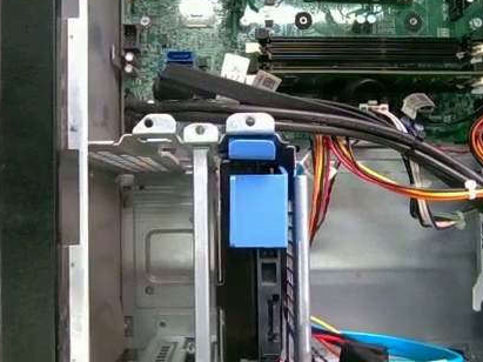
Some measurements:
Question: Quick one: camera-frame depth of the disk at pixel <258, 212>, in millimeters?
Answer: 165

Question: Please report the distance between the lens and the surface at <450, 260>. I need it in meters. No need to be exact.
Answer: 0.32

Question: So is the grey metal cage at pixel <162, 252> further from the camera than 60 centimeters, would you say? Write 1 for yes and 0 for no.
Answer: 0

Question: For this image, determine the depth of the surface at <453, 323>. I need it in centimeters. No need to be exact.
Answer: 32

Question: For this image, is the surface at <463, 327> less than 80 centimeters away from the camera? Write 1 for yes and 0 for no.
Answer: 1

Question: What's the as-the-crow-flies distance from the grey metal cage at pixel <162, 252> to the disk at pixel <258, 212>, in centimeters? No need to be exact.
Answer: 17

